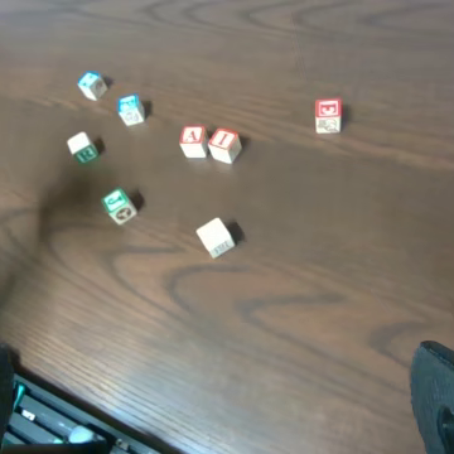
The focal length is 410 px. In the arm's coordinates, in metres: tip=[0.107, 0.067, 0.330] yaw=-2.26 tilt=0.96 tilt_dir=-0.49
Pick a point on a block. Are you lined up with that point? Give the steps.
Block: at (213, 232)
Going straight down, the gripper lands at: (306, 432)
Gap right in the image ~ -0.082 m
Gap up in the image ~ 0.206 m
Image right, in the arm's axes = (cos(yaw), sin(yaw)) = (cos(-2.26), sin(-2.26)) = (-0.636, -0.772)
Image up, in the arm's axes = (-sin(yaw), cos(yaw)) = (0.772, -0.636)
Move = gap right * image right + gap up * image up = -0.082 * (-0.636, -0.772) + 0.206 * (0.772, -0.636) = (0.211, -0.068) m
Target = tip + move = (0.107, 0.067) + (0.211, -0.068) = (0.318, -0.001) m
Distance to move = sqrt(0.211**2 + (-0.068)**2) = 0.222 m
Lined up (within 0.02 m)? 0.222 >= 0.02, so no
